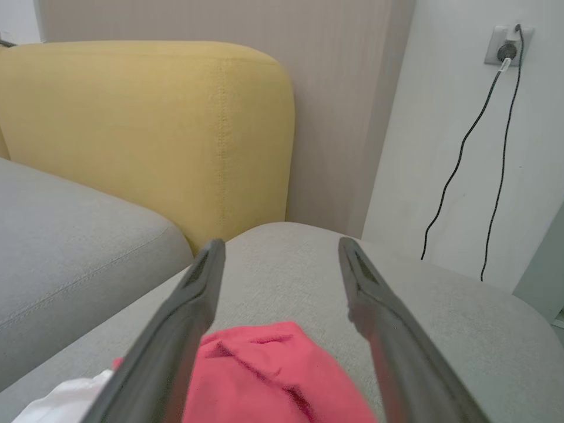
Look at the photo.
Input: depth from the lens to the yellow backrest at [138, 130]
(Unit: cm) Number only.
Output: 64.0
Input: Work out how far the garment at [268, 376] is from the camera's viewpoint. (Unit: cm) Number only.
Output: 20.6
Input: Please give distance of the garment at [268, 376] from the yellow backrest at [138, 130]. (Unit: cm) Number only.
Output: 61.5
